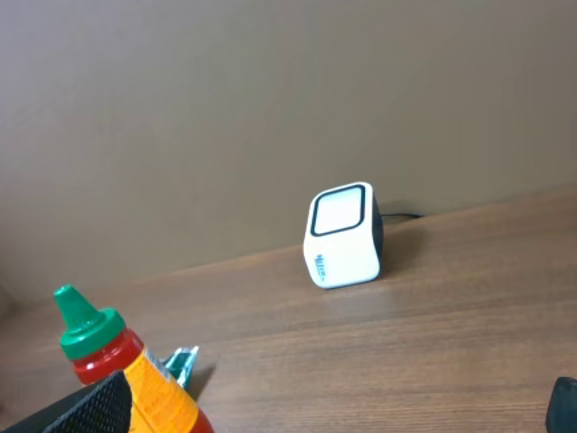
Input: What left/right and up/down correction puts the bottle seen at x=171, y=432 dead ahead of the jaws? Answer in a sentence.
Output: To face the bottle seen at x=171, y=432 head-on, the hand should translate 12cm left and 18cm down.
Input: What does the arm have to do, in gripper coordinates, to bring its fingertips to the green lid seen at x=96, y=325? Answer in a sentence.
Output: In the tool frame, the offset from the fingertips to the green lid seen at x=96, y=325 is 16cm left, 10cm down and 16cm forward.
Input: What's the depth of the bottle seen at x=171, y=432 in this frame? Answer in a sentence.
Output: The estimated depth of the bottle seen at x=171, y=432 from the camera is 31cm.
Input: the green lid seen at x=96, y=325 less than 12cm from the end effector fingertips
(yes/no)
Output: no
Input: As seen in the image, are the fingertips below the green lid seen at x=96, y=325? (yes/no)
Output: Yes.
